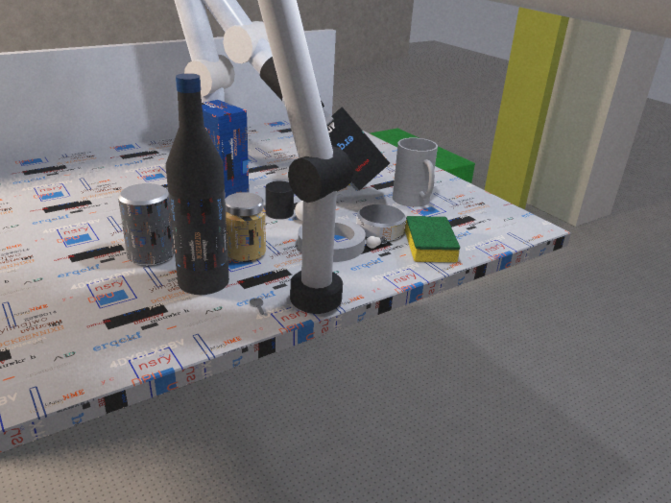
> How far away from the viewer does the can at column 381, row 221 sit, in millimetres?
1014 millimetres
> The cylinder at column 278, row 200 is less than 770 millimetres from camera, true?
nope
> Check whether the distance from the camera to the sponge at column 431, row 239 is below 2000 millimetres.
yep
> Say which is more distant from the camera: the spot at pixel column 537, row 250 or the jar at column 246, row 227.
the spot at pixel column 537, row 250
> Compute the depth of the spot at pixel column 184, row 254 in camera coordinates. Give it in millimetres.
828 millimetres
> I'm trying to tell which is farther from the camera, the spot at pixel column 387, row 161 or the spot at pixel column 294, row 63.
the spot at pixel column 387, row 161
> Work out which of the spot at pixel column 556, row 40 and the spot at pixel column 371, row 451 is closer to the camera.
the spot at pixel column 371, row 451
